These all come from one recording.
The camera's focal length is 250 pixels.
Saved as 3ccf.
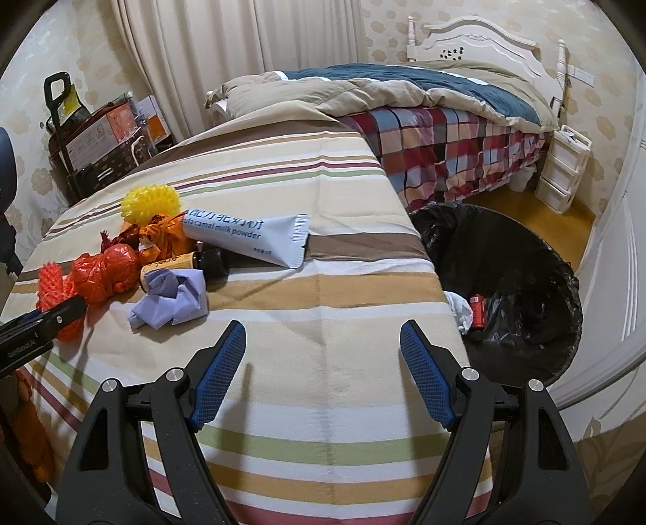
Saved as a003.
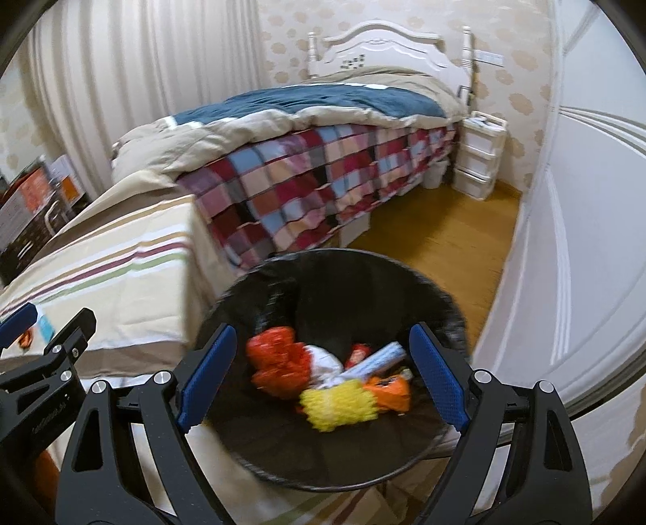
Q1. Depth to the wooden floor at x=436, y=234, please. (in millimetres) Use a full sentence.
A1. Looking through the camera, the wooden floor at x=436, y=234 is about 1212 mm away.

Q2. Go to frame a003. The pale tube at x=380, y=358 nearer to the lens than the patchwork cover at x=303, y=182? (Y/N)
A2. Y

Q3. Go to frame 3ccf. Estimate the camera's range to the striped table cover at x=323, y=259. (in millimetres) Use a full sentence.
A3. The striped table cover at x=323, y=259 is at a depth of 169 mm.

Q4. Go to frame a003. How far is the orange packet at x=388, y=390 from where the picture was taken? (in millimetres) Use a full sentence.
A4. The picture puts the orange packet at x=388, y=390 at a depth of 245 mm.

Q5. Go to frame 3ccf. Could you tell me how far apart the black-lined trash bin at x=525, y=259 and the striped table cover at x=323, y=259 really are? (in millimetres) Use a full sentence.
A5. The striped table cover at x=323, y=259 lies at a distance from the black-lined trash bin at x=525, y=259 of about 315 mm.

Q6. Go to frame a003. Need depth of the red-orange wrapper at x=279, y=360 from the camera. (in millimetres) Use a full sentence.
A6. The camera sees the red-orange wrapper at x=279, y=360 at a depth of 248 mm.

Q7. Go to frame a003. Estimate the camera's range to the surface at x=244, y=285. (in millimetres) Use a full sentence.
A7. The surface at x=244, y=285 appears at a camera distance of 287 mm.

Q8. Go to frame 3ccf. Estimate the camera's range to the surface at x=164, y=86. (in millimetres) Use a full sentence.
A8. The camera's distance to the surface at x=164, y=86 comes out to 1228 mm.

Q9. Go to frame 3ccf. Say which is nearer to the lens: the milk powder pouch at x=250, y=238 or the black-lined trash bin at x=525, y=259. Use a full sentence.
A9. Between the milk powder pouch at x=250, y=238 and the black-lined trash bin at x=525, y=259, the one more in the foreground is the milk powder pouch.

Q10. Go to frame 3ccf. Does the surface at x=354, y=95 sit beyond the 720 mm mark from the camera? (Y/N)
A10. N

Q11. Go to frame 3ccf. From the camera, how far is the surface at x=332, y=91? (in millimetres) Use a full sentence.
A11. The scene depth at the surface at x=332, y=91 is 437 mm.

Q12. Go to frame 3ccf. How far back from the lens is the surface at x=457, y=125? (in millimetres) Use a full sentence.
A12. The camera is separated from the surface at x=457, y=125 by 612 mm.

